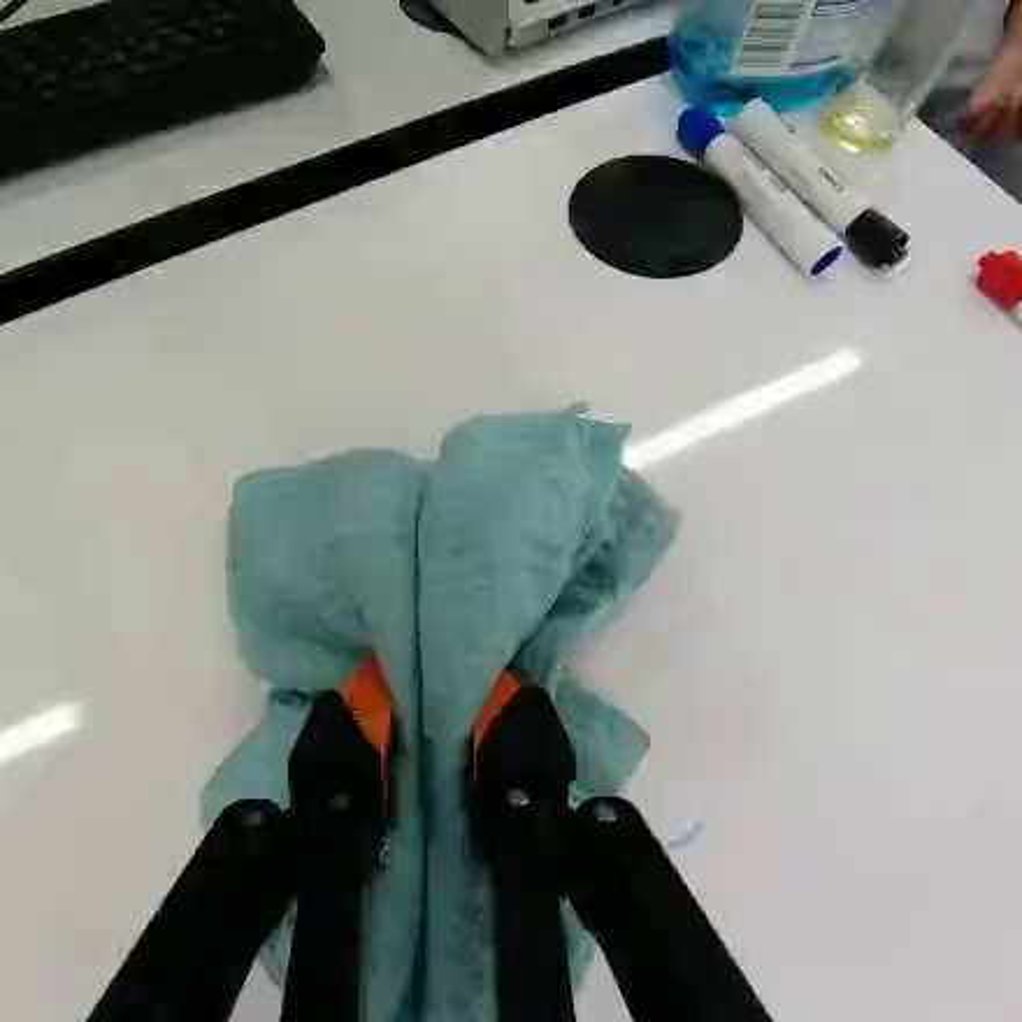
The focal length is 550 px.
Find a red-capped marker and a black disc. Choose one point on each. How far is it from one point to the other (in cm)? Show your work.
Red-capped marker: at (1004, 277), depth ~ 26.1 cm
Black disc: at (658, 219), depth ~ 28.9 cm
Difference across the image ~ 16.5 cm
Depth difference = 28.9 - 26.1 = 2.8 cm
Total distance = sqrt(difference across the image**2 + depth difference**2) = sqrt(16.5**2 + 2.8**2) = 16.7 cm
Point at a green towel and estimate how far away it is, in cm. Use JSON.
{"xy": [468, 563], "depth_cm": 13.2}
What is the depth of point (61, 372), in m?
0.266
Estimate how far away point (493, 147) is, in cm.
31.4
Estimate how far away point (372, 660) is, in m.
0.141
